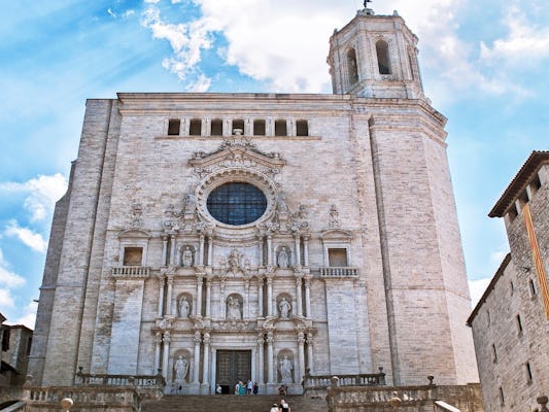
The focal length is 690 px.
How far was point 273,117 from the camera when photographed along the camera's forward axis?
1342 inches

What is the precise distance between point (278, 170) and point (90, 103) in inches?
408

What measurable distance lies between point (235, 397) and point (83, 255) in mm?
10909

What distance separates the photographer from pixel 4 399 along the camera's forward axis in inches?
1066

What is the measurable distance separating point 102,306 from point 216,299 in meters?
4.66

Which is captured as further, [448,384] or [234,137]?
[234,137]

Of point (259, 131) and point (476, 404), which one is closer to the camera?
point (476, 404)

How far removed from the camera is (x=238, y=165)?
3213cm

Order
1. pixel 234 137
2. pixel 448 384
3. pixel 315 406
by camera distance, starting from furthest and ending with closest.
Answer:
1. pixel 234 137
2. pixel 448 384
3. pixel 315 406

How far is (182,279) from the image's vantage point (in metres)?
28.5

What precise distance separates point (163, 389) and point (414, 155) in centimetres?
1649

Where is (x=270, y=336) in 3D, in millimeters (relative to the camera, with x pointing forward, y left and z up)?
(26972, 166, -5099)

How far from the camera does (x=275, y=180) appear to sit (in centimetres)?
3176

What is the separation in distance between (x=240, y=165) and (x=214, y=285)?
255 inches

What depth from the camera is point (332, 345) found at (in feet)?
89.4

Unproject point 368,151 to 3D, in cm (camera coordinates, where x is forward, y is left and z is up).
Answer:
(3329, -451, 261)

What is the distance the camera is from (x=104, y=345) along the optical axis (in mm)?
27228

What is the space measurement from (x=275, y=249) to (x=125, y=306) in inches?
264

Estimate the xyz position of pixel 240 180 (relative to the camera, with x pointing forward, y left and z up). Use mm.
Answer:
(32130, 1593, 1182)

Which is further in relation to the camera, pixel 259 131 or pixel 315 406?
pixel 259 131

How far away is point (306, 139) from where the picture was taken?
109ft

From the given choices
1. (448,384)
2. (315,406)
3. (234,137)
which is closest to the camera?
(315,406)

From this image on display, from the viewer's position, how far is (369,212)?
1230 inches
